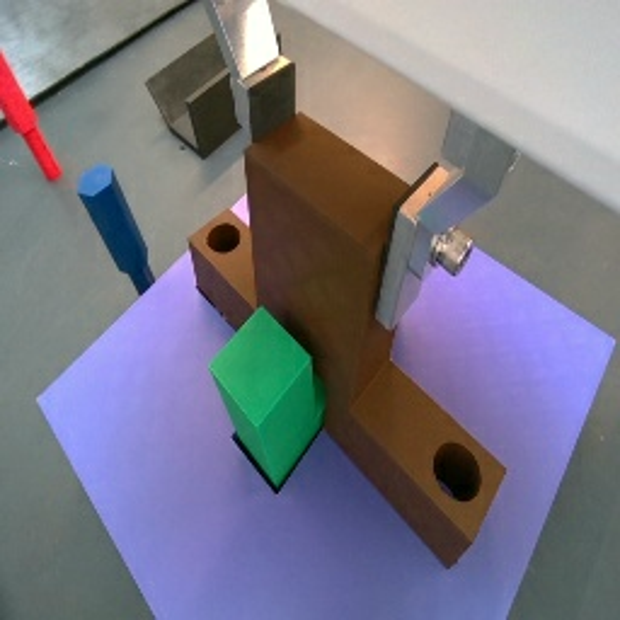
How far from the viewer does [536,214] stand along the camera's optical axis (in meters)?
0.319

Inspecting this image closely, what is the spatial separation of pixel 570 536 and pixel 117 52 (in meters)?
0.610

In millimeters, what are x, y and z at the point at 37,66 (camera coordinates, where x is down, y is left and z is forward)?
(-223, 321, 454)

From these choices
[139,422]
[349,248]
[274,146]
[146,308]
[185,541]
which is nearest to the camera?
[349,248]

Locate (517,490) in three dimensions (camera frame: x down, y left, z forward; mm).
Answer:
(62, -99, 174)

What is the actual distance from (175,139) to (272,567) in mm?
351

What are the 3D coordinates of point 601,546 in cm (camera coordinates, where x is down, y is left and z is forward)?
(9.7, -16.6, 20.8)

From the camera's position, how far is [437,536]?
0.533 feet

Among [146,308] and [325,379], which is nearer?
[325,379]

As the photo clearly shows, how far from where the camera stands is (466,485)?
17.6cm

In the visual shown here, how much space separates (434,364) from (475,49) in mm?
160

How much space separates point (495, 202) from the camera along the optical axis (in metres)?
0.329

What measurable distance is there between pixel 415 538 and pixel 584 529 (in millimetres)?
119

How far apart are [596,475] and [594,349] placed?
2.54 inches

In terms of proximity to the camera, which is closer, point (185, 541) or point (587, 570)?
point (185, 541)

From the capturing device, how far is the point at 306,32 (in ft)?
1.592

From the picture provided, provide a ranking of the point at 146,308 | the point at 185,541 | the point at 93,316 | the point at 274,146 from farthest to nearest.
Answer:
the point at 93,316 > the point at 146,308 > the point at 185,541 > the point at 274,146

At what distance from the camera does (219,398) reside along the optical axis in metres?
0.207

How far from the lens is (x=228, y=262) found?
0.221m

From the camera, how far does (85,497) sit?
0.242 meters

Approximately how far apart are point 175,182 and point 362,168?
28.2 centimetres

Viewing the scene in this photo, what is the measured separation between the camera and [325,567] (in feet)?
0.546

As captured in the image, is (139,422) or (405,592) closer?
(405,592)
